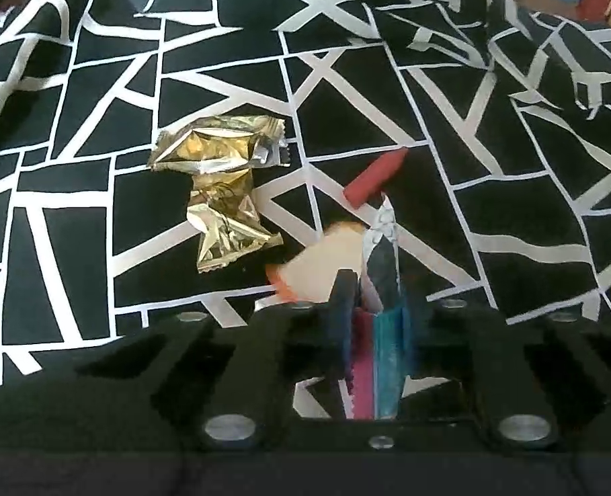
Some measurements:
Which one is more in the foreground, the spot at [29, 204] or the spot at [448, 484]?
the spot at [448, 484]
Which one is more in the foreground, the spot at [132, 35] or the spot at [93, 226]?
the spot at [93, 226]
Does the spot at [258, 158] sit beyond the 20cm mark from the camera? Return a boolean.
true
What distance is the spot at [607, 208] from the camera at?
about 25.5cm
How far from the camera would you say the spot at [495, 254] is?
about 24.3cm
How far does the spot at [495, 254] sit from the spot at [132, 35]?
about 28.8cm
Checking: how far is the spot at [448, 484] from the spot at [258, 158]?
about 23.0cm
